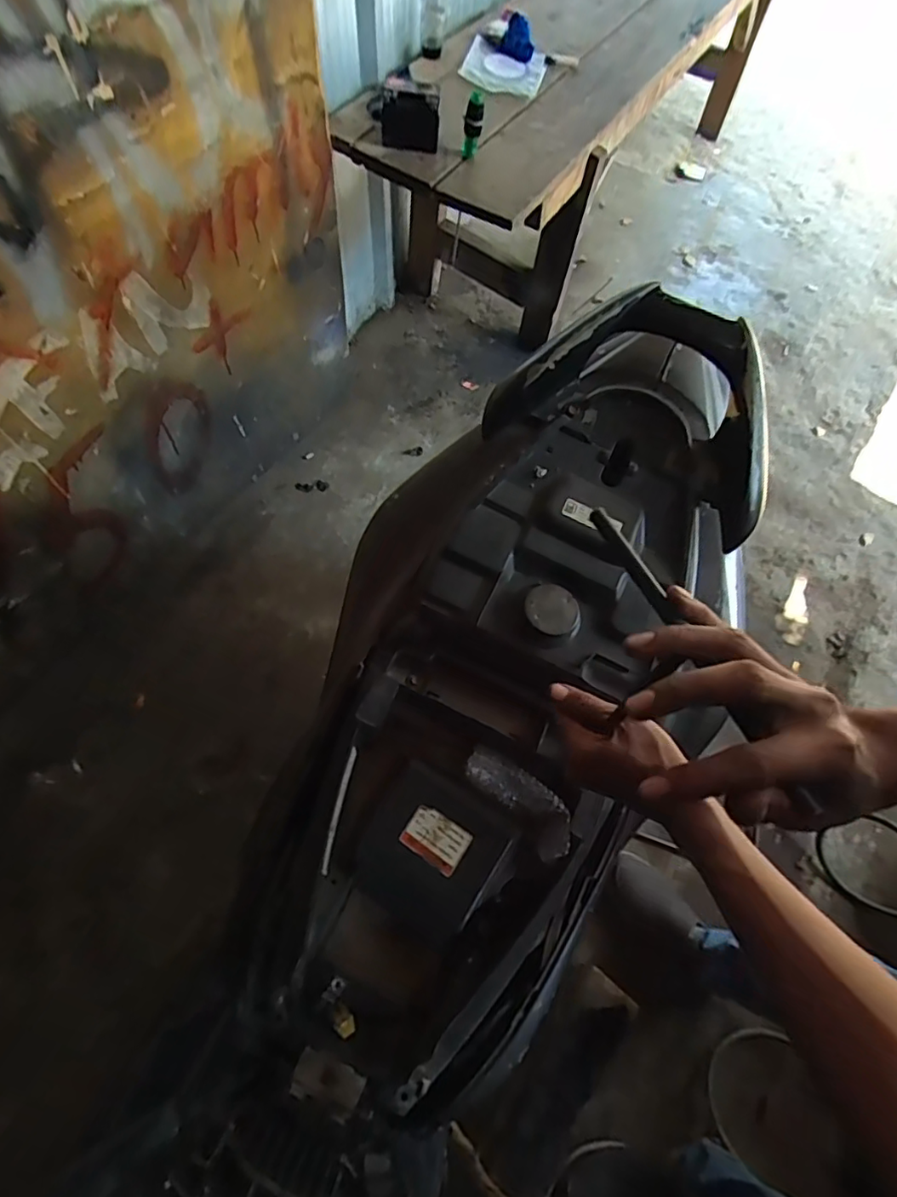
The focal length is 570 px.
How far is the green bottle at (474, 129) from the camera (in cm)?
111.4
